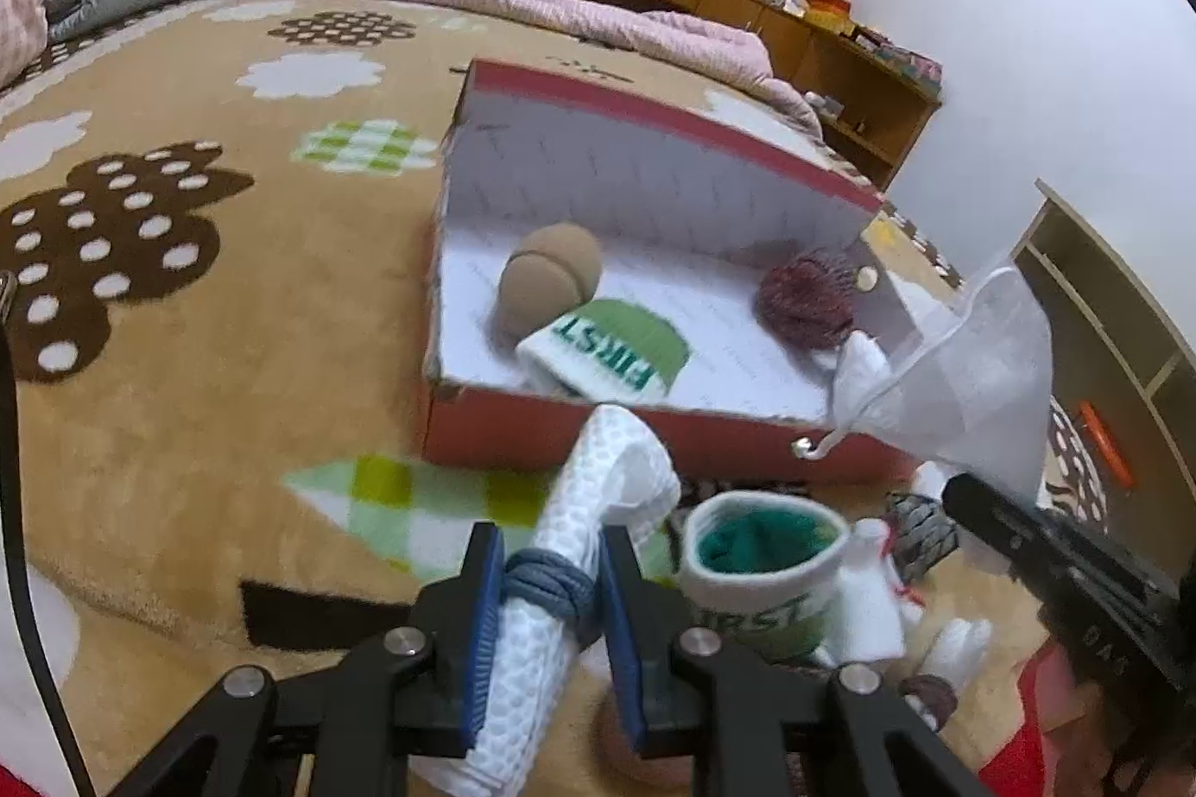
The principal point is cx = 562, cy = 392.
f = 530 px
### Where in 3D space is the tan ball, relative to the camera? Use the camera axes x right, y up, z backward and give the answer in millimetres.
[4, 58, -213]

